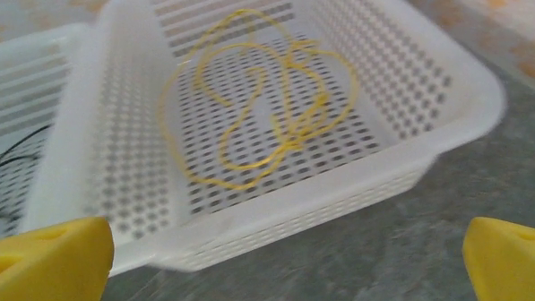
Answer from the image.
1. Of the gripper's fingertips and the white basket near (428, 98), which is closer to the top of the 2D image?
the white basket near (428, 98)
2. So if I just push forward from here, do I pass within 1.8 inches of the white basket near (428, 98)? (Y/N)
N
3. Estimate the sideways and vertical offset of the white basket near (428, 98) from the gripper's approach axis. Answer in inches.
3.9 to the right; 1.3 down
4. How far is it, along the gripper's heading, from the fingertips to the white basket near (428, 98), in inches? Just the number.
6.2
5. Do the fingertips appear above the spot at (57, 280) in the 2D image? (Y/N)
Y
